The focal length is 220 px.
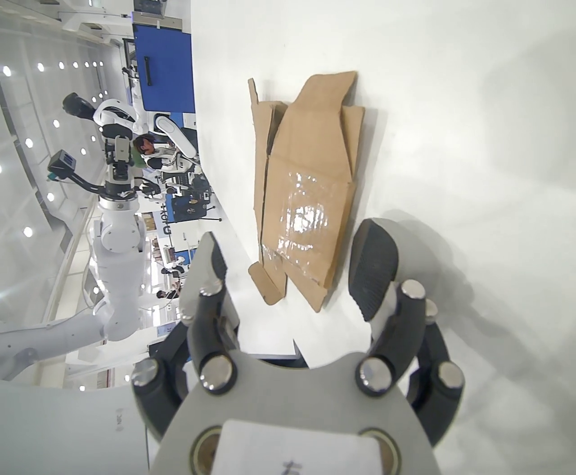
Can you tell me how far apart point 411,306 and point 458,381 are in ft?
0.085

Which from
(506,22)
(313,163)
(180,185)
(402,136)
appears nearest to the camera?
(506,22)

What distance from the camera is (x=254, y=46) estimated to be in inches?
8.53

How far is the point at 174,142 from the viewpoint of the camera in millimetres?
2153

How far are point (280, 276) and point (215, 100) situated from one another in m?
0.342

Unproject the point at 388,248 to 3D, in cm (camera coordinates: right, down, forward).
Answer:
(3.8, 0.9, 8.9)

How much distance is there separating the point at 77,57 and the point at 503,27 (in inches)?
287.55

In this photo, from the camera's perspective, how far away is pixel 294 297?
219 mm

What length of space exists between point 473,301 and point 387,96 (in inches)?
3.81

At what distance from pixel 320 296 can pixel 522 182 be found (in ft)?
0.431

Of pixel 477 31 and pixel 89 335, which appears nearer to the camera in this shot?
pixel 477 31

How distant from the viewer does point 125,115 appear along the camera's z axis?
1810mm

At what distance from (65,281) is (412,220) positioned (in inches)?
277.76

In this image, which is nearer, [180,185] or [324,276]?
[324,276]

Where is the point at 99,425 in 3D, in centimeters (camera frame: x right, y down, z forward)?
(-33.4, 33.7, 31.6)

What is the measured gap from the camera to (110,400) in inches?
14.04

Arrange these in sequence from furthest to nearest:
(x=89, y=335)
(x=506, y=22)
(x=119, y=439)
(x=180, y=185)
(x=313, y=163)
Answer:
(x=180, y=185)
(x=89, y=335)
(x=119, y=439)
(x=313, y=163)
(x=506, y=22)

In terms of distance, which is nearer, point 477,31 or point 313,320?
point 477,31

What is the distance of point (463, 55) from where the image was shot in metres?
0.073

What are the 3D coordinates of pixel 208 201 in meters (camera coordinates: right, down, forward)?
(-1.777, -0.526, 4.403)

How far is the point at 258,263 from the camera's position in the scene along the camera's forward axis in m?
0.288

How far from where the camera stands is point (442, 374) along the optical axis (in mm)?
66

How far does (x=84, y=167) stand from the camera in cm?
507.5
